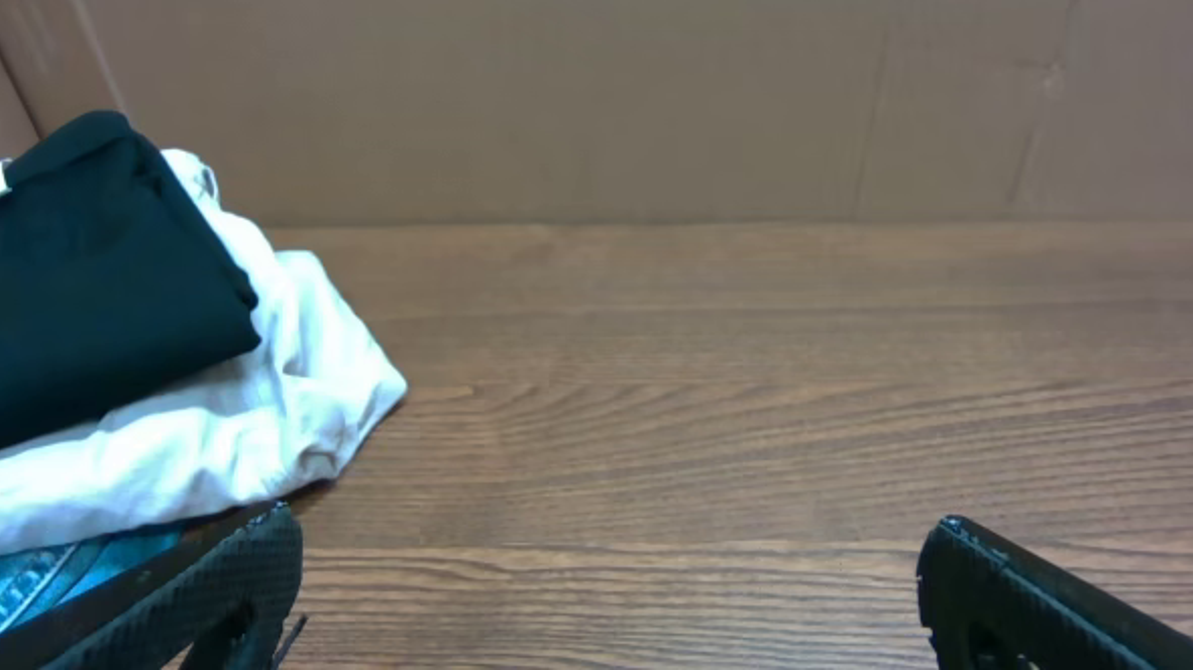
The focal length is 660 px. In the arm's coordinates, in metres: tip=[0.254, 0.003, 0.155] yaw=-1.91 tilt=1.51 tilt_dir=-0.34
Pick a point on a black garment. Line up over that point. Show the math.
Black garment: at (114, 297)
Going straight down, the gripper lands: below the image
Gap right in the image: about -0.212 m
Gap up in the image: about 0.177 m
Image right, in the arm's axes = (cos(yaw), sin(yaw)) = (cos(-1.91), sin(-1.91)) = (-0.333, -0.943)
Image up, in the arm's axes = (-sin(yaw), cos(yaw)) = (0.943, -0.333)
Move = gap right * image right + gap up * image up = -0.212 * (-0.333, -0.943) + 0.177 * (0.943, -0.333) = (0.238, 0.141) m
New position = tip + move = (0.254, 0.003) + (0.238, 0.141) = (0.492, 0.144) m
Distance to move = sqrt(0.238^2 + 0.141^2) = 0.277 m
Lined up before the move (within 0.02 m)? 0.277 >= 0.02, so no
